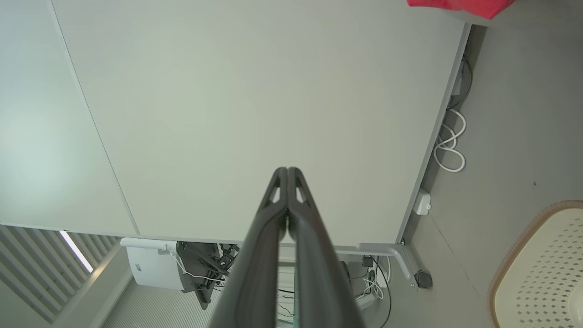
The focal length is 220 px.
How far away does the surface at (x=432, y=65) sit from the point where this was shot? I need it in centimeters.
Approx. 63.1 centimeters.
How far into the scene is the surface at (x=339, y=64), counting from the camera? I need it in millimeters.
Approx. 641 millimeters.
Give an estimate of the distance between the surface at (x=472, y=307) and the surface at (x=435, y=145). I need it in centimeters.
Approx. 53.3 centimeters.
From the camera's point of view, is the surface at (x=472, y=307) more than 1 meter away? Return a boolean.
False
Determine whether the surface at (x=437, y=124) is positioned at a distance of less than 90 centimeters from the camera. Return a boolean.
True
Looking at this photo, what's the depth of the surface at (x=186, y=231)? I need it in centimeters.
Approx. 100.9 centimeters.
